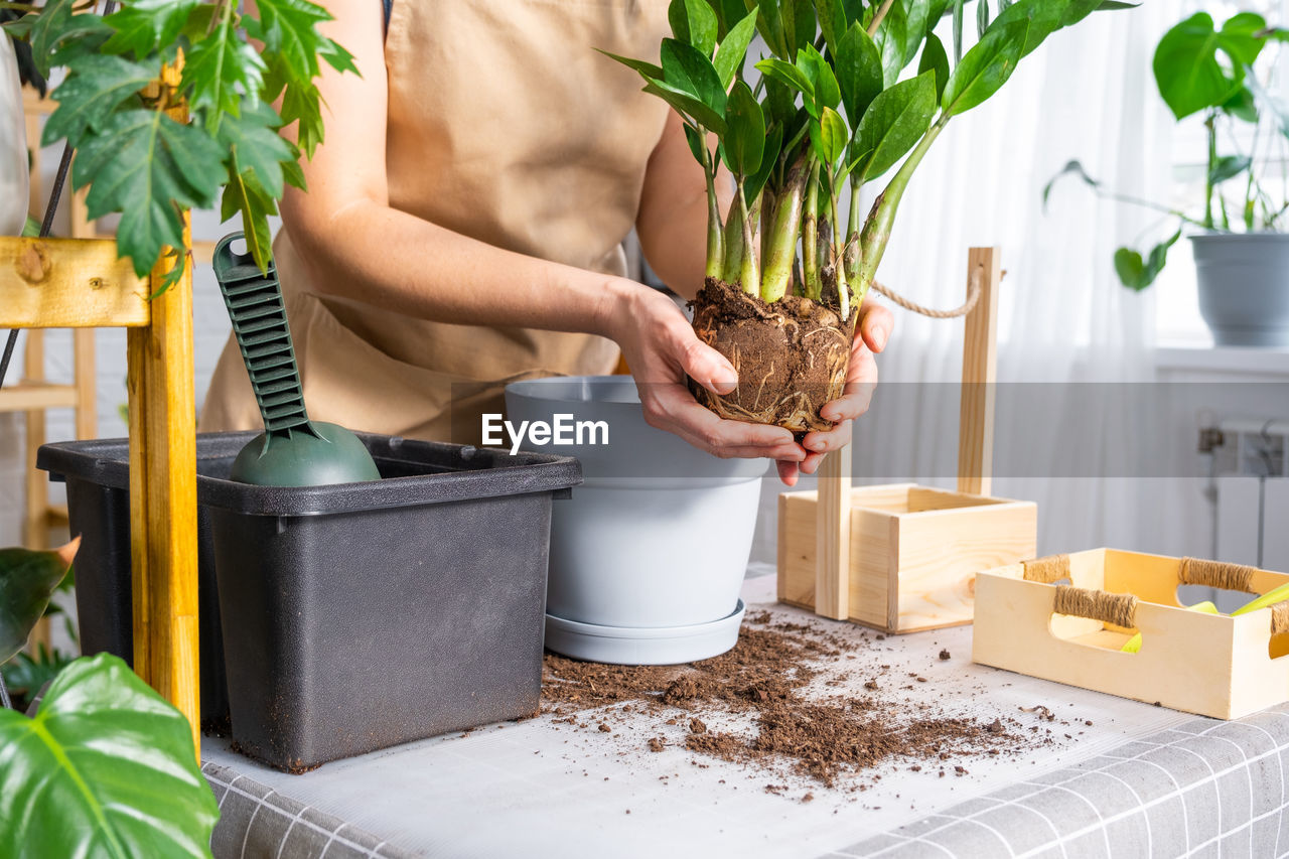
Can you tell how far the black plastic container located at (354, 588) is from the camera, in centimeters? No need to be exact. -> 99 centimetres
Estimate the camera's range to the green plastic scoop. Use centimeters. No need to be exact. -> 100 centimetres
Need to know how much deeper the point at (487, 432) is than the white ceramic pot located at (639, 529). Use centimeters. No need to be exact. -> 21 centimetres
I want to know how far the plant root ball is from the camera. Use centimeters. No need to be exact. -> 116 centimetres
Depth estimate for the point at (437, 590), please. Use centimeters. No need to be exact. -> 102 centimetres
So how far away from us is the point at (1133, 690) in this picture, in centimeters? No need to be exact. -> 116 centimetres
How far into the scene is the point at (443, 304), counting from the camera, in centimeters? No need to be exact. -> 125 centimetres
